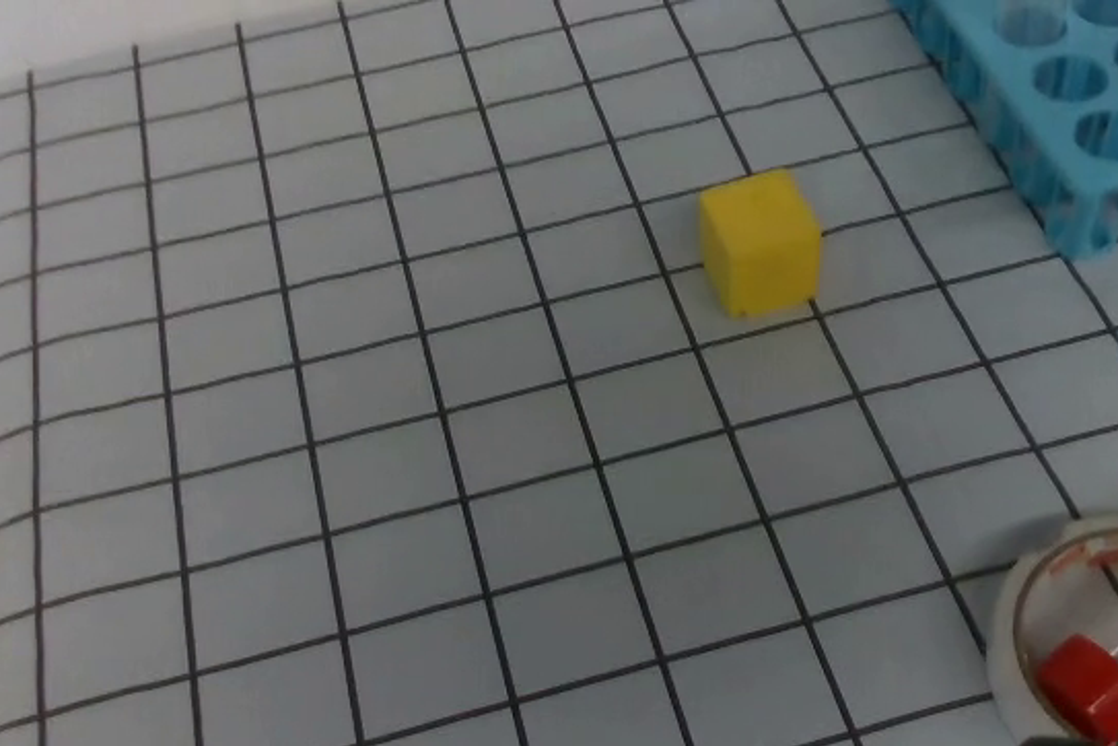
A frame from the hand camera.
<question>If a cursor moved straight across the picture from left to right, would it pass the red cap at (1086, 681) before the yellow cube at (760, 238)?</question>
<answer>no</answer>
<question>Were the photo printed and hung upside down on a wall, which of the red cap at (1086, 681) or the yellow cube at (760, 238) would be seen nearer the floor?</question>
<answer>the yellow cube</answer>
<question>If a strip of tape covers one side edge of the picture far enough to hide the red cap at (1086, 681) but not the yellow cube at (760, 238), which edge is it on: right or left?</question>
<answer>right</answer>
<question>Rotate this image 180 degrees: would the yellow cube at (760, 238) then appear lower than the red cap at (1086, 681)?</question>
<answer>yes</answer>
